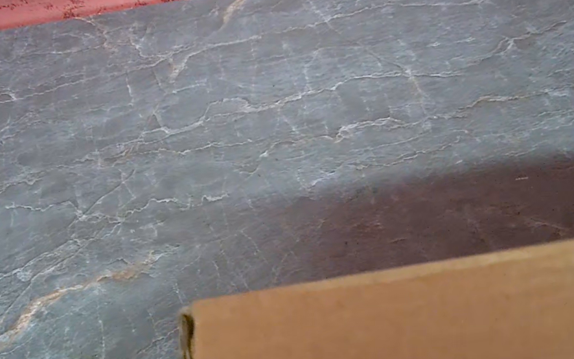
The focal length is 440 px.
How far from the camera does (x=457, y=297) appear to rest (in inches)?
3.21

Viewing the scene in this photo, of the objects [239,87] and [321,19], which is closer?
[239,87]

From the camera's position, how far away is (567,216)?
9.92 inches

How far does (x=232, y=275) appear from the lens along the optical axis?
0.775 feet

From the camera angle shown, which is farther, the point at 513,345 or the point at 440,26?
the point at 440,26

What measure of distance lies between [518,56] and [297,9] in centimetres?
15.8

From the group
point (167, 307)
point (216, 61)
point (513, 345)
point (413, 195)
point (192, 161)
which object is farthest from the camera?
point (216, 61)

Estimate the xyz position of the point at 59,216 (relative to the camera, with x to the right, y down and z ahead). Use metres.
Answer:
(-0.148, 0.022, 0.263)

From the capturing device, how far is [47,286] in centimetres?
23.4

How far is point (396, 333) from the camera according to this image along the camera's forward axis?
0.249 ft

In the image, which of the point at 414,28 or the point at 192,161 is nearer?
the point at 192,161

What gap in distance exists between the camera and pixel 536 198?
0.850 ft

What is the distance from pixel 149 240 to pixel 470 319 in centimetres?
20.7

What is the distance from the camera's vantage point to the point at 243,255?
24.3cm

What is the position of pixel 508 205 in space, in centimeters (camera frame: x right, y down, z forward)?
(11.5, 1.5, 25.8)

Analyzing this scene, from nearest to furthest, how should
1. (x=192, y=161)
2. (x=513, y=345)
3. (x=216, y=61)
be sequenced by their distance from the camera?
(x=513, y=345) → (x=192, y=161) → (x=216, y=61)

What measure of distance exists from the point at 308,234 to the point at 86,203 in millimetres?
143

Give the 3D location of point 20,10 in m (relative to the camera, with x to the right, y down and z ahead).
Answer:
(-0.262, -0.154, 0.411)

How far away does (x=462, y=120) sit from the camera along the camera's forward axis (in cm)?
29.4

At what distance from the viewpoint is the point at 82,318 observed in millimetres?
222

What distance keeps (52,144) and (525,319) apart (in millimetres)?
311

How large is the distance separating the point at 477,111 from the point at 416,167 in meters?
0.06

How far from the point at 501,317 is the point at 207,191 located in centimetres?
21.1
